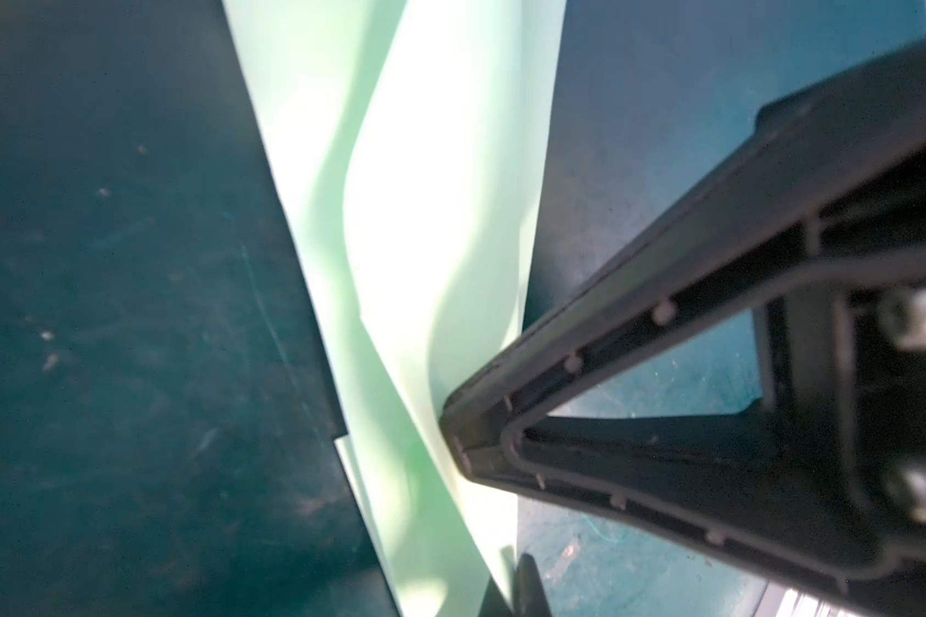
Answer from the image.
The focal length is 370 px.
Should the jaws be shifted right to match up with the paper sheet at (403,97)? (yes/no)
no
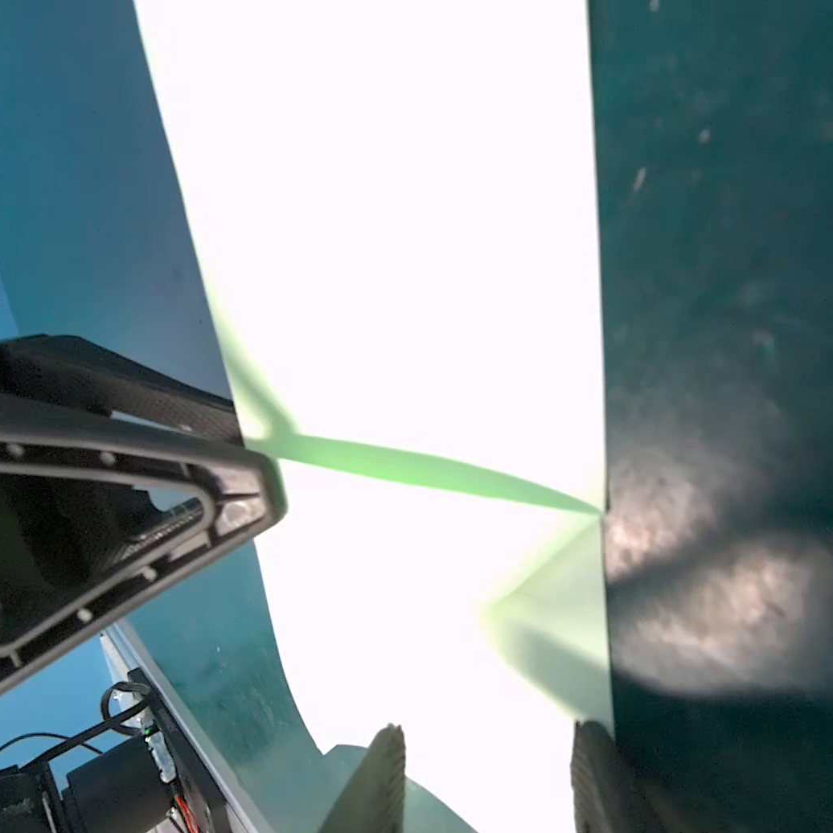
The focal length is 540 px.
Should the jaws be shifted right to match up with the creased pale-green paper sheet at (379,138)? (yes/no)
no
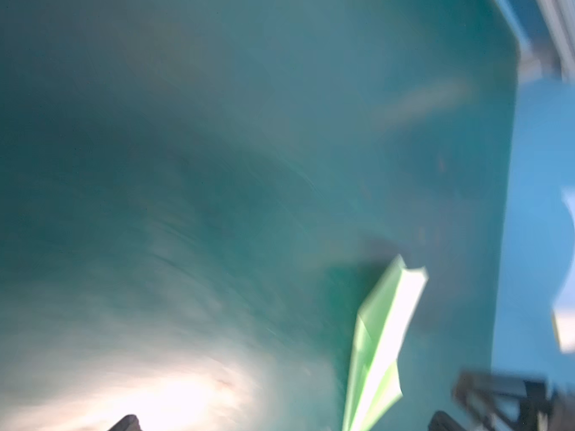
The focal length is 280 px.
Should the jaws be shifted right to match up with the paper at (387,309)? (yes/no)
yes
